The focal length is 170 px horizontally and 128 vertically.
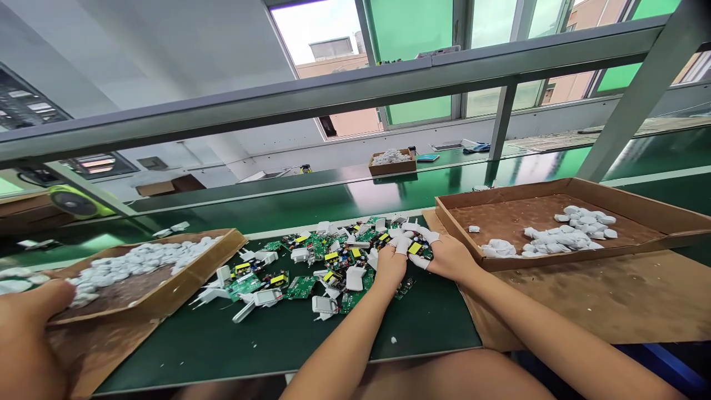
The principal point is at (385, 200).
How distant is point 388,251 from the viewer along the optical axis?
0.282 meters

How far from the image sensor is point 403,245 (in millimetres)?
290

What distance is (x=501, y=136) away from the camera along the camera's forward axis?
31.69 inches

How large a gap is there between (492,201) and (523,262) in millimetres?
271

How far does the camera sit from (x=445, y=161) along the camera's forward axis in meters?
1.019

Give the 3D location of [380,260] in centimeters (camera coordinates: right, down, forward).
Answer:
(-0.8, 12.6, 27.5)

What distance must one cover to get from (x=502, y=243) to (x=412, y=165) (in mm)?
694

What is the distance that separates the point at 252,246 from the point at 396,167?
73.1 cm

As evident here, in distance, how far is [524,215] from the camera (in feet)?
1.462

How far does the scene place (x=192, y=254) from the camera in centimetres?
49.6

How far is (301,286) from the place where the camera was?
1.112 feet

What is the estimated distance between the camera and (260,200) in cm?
224.9

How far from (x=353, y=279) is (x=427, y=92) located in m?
0.715

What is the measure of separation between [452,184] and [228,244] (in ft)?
10.034

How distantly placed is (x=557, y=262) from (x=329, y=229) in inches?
19.17

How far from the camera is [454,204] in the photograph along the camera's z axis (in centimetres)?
50.7

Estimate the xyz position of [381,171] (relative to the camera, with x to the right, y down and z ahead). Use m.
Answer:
(-0.025, -0.203, 0.943)

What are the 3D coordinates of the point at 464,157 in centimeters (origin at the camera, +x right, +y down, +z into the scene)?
(46.2, -33.3, 103.5)
